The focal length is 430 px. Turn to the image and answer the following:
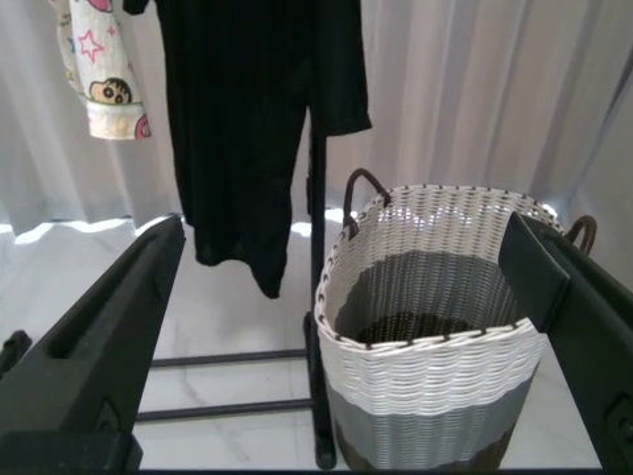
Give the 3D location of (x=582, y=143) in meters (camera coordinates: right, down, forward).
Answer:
(0.787, -0.279, 1.261)

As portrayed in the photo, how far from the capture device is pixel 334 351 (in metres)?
0.505

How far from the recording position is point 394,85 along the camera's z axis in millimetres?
1195

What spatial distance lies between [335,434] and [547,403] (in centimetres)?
48.0

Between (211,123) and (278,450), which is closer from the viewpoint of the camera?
(211,123)

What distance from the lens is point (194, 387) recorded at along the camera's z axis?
926 mm

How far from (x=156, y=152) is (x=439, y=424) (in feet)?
3.671

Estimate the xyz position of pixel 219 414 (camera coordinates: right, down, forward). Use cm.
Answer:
(-19.7, 36.1, 85.9)

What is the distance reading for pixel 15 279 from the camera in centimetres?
117.9

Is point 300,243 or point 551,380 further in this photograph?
point 300,243

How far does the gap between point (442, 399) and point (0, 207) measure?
4.734 feet

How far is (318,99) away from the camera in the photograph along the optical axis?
466 millimetres

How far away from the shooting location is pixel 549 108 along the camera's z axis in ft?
3.930

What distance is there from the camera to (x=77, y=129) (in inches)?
48.04

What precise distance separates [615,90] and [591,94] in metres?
0.064

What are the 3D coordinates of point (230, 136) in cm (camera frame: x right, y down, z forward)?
(-12.1, -14.1, 59.5)

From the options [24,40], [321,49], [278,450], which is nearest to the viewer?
[321,49]

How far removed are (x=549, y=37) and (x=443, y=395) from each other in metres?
1.016

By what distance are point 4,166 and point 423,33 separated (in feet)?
4.166

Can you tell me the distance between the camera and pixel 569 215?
1.411m

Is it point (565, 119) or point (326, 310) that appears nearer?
point (326, 310)

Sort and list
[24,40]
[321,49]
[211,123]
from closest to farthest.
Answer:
1. [321,49]
2. [211,123]
3. [24,40]

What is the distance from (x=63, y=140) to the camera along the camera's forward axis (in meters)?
1.235
